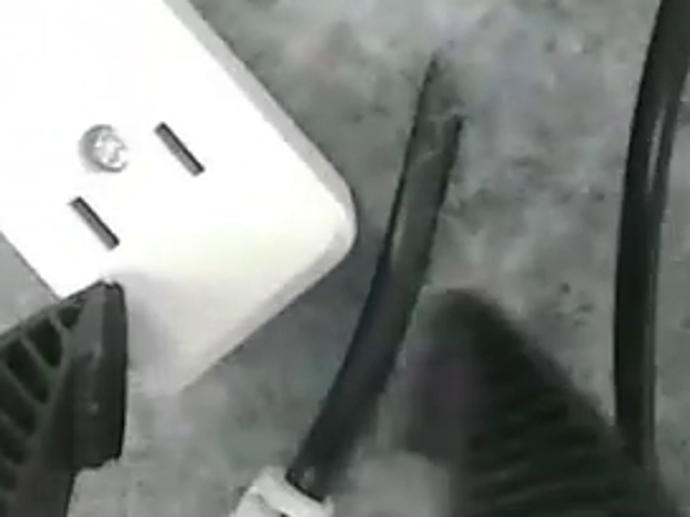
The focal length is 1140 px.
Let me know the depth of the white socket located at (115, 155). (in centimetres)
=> 12 cm
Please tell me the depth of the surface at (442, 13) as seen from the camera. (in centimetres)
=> 13 cm
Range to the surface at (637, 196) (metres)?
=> 0.13 m
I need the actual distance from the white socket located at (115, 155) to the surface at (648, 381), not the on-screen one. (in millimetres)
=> 64 mm
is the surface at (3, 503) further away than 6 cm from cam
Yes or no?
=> Yes
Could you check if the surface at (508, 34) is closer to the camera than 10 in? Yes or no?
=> Yes
